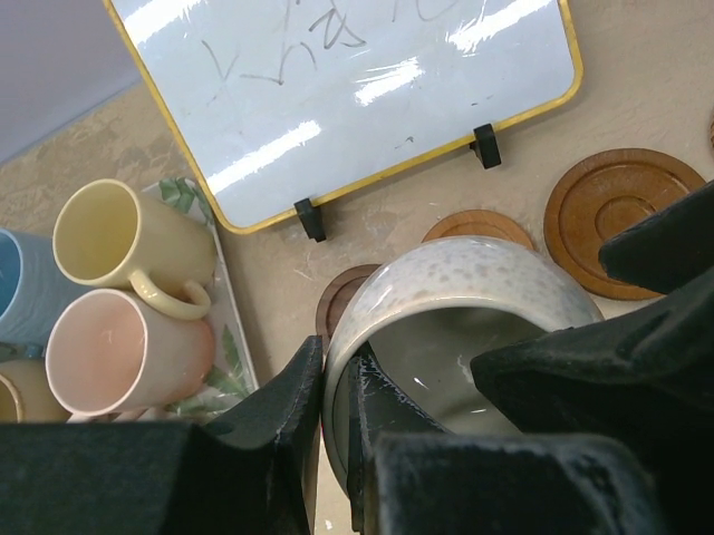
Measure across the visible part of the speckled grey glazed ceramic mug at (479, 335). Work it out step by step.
Physical span: about 7.8 cm
Endpoints: (326, 385), (590, 299)
Span in the image = sqrt((590 - 326)^2 + (385 - 299)^2) = 278 px
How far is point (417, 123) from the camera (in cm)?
32.5
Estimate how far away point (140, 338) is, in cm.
37.6
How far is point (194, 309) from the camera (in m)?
0.337
